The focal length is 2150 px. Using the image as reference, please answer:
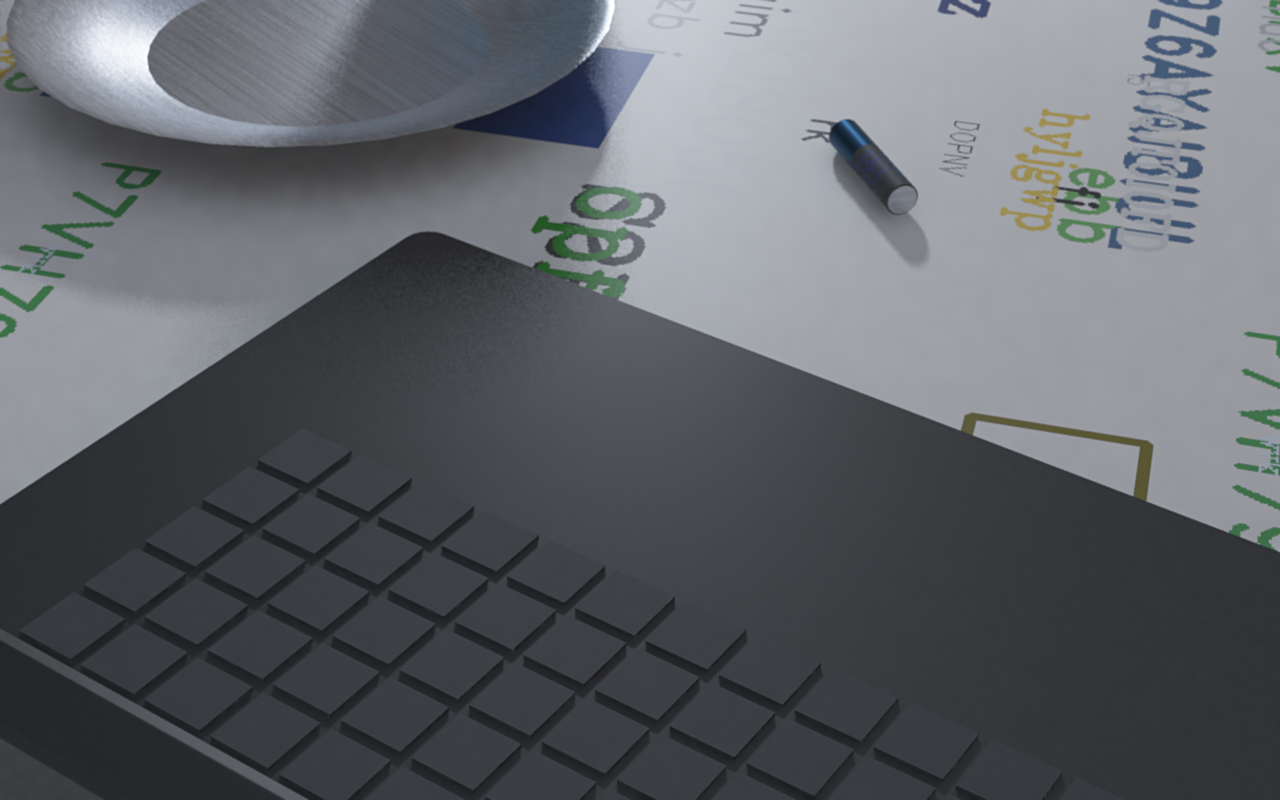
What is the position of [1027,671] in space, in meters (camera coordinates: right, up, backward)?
(0.084, -0.059, -0.463)

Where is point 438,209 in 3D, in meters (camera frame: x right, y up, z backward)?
(-0.061, 0.057, -0.646)

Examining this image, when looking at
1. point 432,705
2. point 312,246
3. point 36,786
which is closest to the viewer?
point 36,786

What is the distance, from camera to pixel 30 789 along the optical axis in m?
0.211

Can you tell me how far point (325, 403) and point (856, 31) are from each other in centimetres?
28.8

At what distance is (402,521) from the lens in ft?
1.647

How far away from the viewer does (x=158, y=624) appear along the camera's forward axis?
47.2 cm

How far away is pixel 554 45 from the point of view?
0.704 metres

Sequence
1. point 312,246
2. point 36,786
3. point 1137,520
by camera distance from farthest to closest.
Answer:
point 312,246, point 1137,520, point 36,786

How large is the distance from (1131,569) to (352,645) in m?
0.177

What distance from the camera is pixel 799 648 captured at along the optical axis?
18.45 inches

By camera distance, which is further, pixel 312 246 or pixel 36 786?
pixel 312 246

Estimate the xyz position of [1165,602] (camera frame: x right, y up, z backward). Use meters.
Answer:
(0.118, -0.045, -0.482)

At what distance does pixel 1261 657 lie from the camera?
46.8cm

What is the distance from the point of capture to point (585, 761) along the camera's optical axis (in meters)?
0.439

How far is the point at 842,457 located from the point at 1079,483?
57 mm

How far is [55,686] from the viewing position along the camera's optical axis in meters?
0.182

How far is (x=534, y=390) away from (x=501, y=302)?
0.140 ft

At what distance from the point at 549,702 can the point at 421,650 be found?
33mm

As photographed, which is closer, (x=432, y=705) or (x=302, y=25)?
(x=432, y=705)

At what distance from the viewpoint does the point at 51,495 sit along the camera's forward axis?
51.1cm

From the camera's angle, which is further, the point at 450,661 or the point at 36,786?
the point at 450,661

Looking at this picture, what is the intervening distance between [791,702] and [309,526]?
4.85 inches
